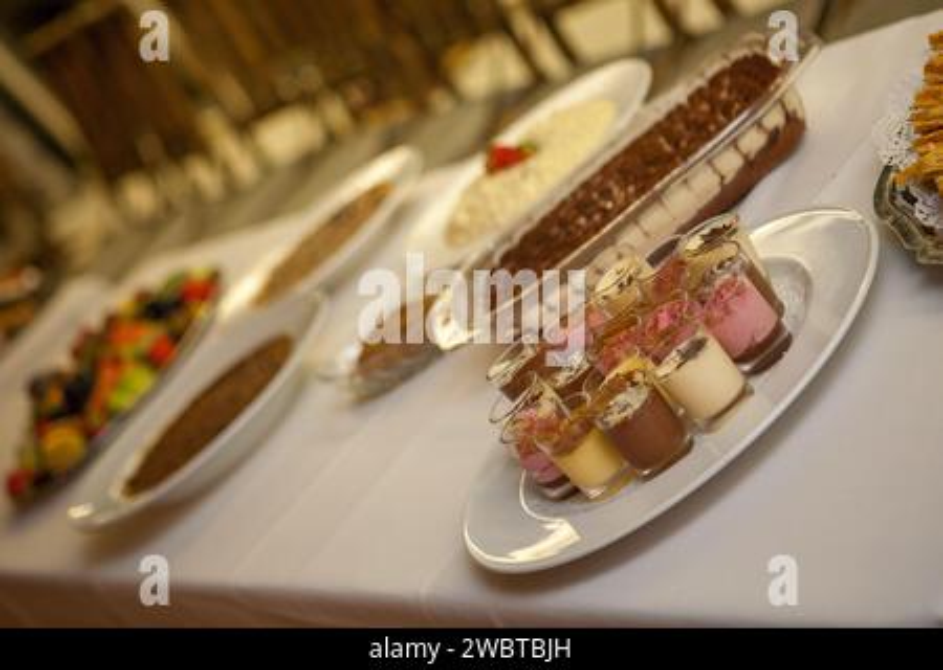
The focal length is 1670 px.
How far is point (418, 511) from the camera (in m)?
1.184
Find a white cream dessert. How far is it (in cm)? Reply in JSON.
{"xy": [531, 170], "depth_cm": 149.3}
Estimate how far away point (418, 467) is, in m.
1.232
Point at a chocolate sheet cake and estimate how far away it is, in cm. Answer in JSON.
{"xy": [665, 162], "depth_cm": 126.1}
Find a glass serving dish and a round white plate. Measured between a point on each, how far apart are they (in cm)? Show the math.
Glass serving dish: at (675, 185), depth ≈ 119.9 cm
Round white plate: at (818, 327), depth ≈ 101.8 cm
Difference across the image ≈ 12.2 cm
Depth difference = 119.9 − 101.8 = 18.1 cm
Total distance = √(difference across the image² + depth difference²) = √(12.2² + 18.1²) = 21.8 cm
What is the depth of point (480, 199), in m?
1.523
